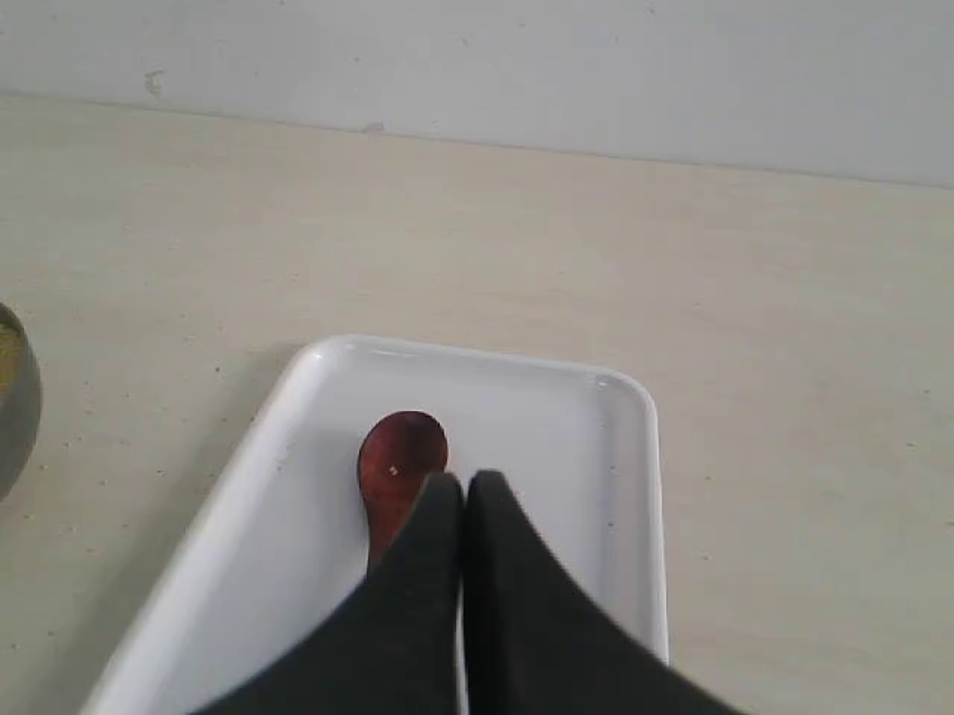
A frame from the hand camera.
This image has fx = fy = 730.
> The gripper needs to line up with the tray at pixel column 553, row 449; what side-to-side move does that take?
Right: 4.3cm
> State the lateral offset of the spoon at pixel column 400, row 461 with respect to the gripper tips.
Left: 3.2cm
> Advance the TCP 11cm along its approach direction: would it remain short of the spoon at pixel column 400, row 461?
Yes
> remaining fingertip advance to the tray at pixel column 553, row 449?
~22.9cm
